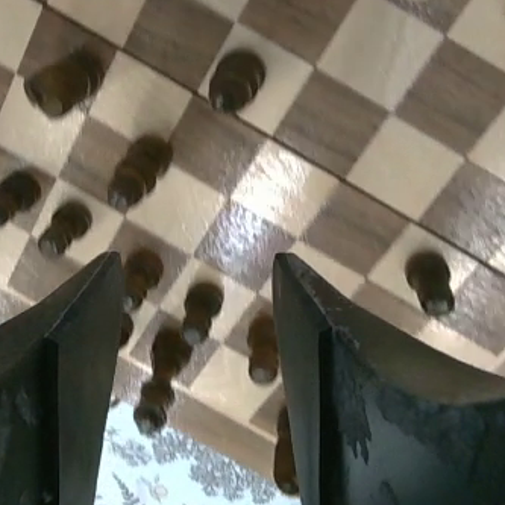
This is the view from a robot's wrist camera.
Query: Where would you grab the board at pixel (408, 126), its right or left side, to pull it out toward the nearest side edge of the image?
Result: right
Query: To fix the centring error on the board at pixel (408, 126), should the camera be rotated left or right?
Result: right
